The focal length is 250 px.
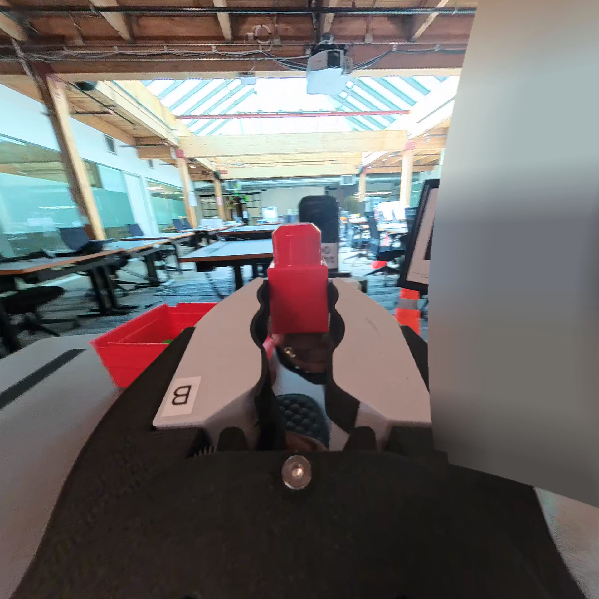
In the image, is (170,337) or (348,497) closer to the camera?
(348,497)

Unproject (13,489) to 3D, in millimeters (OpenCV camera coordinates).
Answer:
(-341, 226, 300)

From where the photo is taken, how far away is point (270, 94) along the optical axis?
4.744 metres

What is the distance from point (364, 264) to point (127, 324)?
15.098 feet

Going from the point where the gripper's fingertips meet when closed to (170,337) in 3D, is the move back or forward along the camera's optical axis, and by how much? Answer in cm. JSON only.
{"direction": "forward", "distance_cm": 49.5}

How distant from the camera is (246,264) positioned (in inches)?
72.60

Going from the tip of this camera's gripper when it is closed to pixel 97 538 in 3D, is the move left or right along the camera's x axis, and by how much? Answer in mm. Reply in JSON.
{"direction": "left", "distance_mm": 33}

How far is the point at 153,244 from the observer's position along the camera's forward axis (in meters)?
3.386

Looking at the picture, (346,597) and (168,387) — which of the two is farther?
(168,387)

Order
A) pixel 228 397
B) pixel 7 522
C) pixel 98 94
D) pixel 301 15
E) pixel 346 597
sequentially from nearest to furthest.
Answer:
pixel 346 597
pixel 228 397
pixel 7 522
pixel 301 15
pixel 98 94

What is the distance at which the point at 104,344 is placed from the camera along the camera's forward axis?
0.441 metres

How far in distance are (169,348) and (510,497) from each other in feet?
0.309

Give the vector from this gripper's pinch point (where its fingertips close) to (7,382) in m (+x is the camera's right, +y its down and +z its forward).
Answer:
(-0.602, 0.181, 0.374)

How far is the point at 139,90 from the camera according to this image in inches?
182.90

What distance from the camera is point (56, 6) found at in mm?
2482

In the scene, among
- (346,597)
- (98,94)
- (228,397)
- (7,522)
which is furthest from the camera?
(98,94)

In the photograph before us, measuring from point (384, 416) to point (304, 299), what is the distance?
0.254 ft

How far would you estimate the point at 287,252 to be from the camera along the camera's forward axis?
0.129 m

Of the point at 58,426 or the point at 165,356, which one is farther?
the point at 58,426

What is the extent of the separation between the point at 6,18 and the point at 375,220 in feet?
15.963

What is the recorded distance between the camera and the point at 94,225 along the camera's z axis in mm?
3929

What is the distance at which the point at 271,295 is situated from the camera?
13.2 centimetres

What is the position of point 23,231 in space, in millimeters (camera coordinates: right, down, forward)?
(-4567, -1127, 4155)

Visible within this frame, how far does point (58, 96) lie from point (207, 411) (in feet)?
17.929

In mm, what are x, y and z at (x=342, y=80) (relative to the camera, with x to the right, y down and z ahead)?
(538, -2742, 3154)

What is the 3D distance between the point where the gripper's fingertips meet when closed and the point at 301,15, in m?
4.695

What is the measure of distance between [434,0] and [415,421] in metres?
4.762
